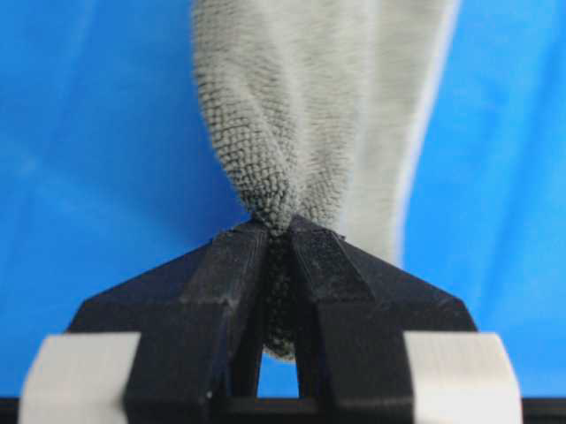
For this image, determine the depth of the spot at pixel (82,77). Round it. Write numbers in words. thirty-one centimetres
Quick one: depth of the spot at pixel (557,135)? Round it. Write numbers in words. thirty-three centimetres
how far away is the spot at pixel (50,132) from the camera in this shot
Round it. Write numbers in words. thirty-one centimetres
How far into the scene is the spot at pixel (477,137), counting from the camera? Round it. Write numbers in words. thirty-three centimetres
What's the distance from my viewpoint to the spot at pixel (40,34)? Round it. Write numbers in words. thirty centimetres
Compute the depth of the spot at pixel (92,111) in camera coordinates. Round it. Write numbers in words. thirty-one centimetres
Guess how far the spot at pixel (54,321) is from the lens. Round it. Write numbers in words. thirty-one centimetres
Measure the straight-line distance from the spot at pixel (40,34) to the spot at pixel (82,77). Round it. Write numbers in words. three centimetres
